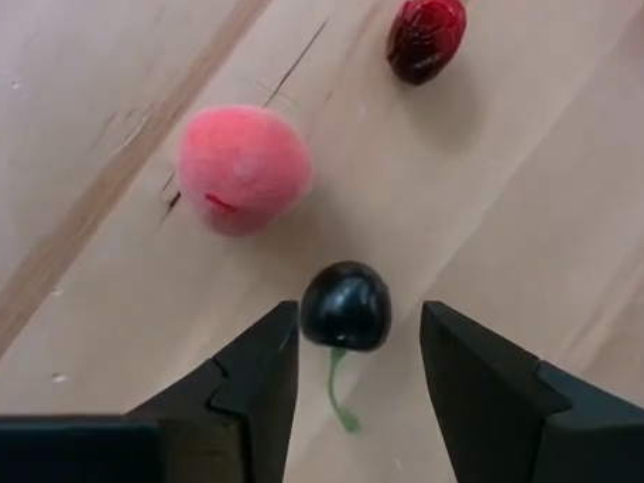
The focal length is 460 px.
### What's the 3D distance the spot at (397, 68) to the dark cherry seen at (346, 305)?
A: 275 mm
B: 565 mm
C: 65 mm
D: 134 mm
C: 65 mm

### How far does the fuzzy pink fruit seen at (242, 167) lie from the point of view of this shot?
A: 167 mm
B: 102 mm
B: 102 mm

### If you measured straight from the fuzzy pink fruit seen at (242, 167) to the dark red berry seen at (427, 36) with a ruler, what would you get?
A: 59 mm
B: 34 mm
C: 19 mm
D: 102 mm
A: 59 mm

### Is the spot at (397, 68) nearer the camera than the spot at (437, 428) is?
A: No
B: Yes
B: Yes

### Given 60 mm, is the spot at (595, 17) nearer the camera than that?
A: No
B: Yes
A: No

